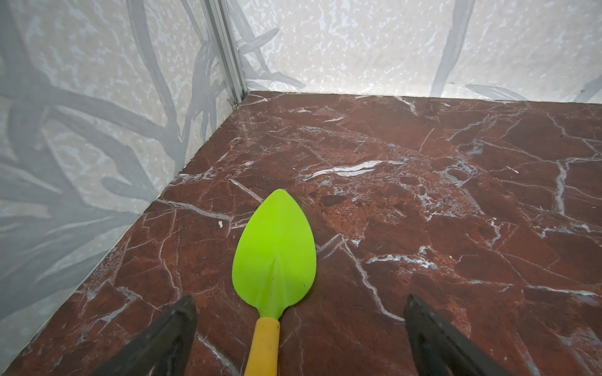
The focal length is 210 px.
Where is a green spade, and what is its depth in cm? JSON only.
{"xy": [274, 257], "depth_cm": 18.1}
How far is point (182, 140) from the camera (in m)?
0.359
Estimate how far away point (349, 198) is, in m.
0.228
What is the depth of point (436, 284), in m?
0.165
